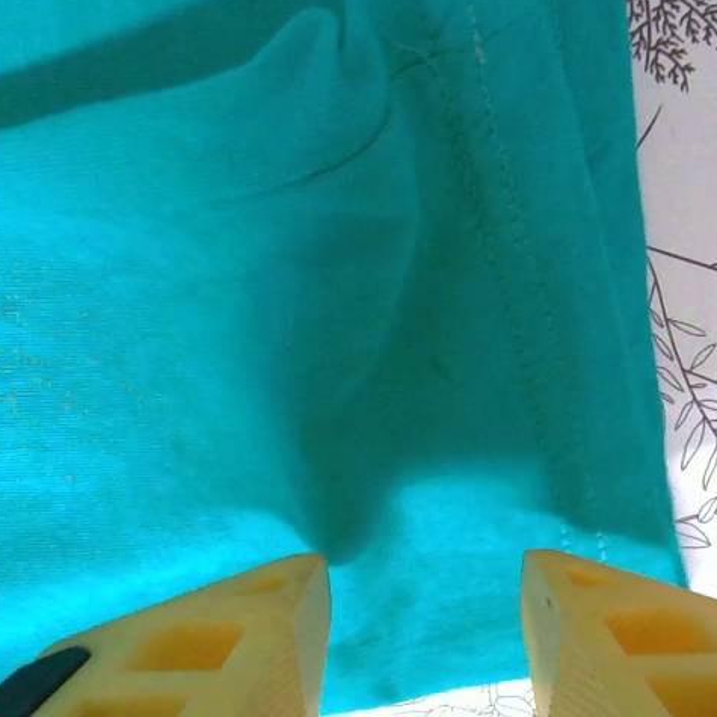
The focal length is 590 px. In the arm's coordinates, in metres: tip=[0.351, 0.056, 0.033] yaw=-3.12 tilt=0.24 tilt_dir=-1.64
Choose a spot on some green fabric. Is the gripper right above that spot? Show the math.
Green fabric: at (289, 260)
Going straight down, the gripper lands at: (423, 525)
Gap right in the picture ≈ -0.022 m
Gap up in the picture ≈ 0.049 m
Picture right, in the arm's axes = (cos(yaw), sin(yaw)) = (cos(-3.12), sin(-3.12)) = (-1.000, -0.022)
Picture up, in the arm's axes = (-sin(yaw), cos(yaw)) = (0.022, -1.000)
Move = gap right · picture right + gap up · picture up = -0.022 · (-1.000, -0.022) + 0.049 · (0.022, -1.000) = (0.023, -0.049) m
Goal = tip + move = (0.351, 0.056) + (0.023, -0.049) = (0.374, 0.007) m
Distance to move = √(0.023² + (-0.049)²) = 0.054 m
Lined up (within 0.02 m)? 0.054 ≥ 0.02, so no
